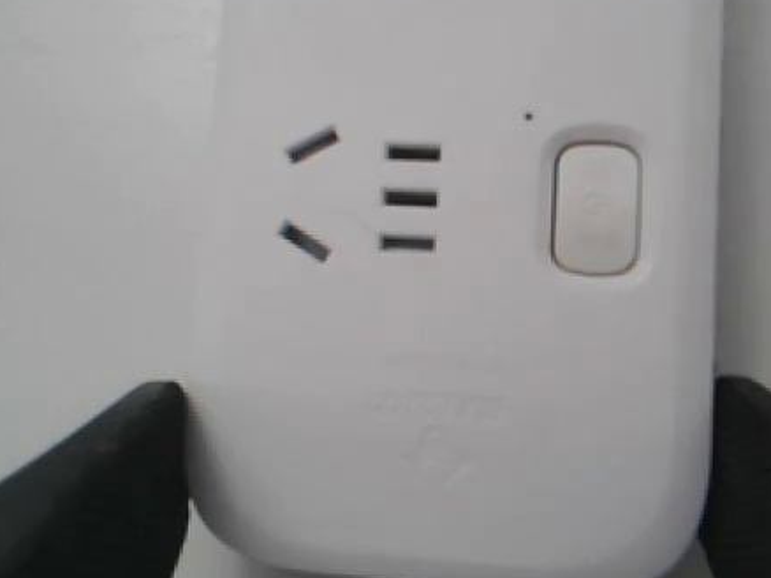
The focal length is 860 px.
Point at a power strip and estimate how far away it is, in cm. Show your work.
Position in the image: (451, 377)
Edges: (209, 216), (713, 231)
Span in pixels = sqrt((713 - 209)^2 + (231 - 216)^2) = 504 px
True span ≈ 6.8 cm
Depth = focal length * true span / span in pixels = 860 * 6.8 / 504 = 11.6 cm
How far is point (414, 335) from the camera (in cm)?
11.2
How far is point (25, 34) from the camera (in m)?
0.15
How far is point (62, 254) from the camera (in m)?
0.15
